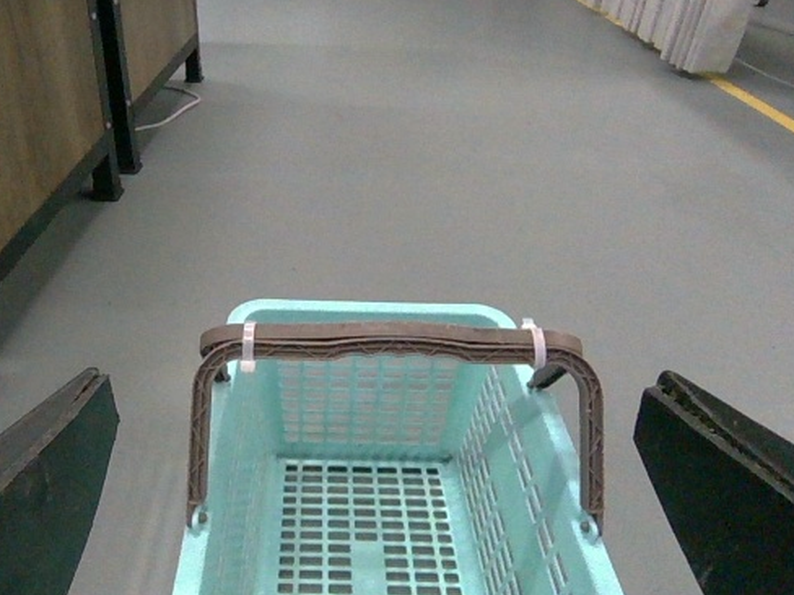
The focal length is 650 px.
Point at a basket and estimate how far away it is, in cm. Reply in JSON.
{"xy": [511, 459], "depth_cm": 56.2}
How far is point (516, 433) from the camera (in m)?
0.560
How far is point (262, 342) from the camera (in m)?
0.420
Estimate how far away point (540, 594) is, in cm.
47.0
